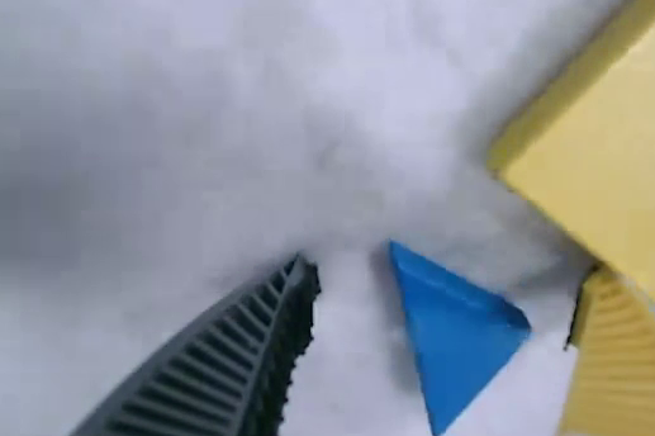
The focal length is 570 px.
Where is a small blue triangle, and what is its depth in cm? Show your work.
Position in the image: (452, 339)
Edge pixels: (410, 341), (524, 314)
Span in the image = sqrt((524 - 410)^2 + (341 - 314)^2) = 117 px
Actual span: about 2.4 cm
Depth = focal length * actual span / span in the image = 570 * 2.4 / 117 = 11.7 cm
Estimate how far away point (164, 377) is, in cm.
8.9
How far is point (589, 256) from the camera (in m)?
0.117
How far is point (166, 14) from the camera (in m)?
0.095
